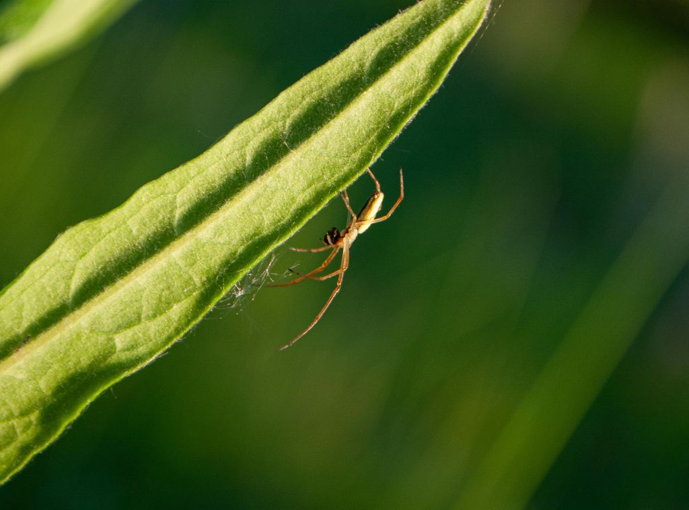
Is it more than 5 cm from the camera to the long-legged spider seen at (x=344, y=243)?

Yes

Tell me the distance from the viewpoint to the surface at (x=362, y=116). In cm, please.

6.1

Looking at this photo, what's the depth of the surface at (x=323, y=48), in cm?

13.2

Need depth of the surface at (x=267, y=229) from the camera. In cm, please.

6.1

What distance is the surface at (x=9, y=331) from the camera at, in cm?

6.0

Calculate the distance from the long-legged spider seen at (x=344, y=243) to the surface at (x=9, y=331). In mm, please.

46

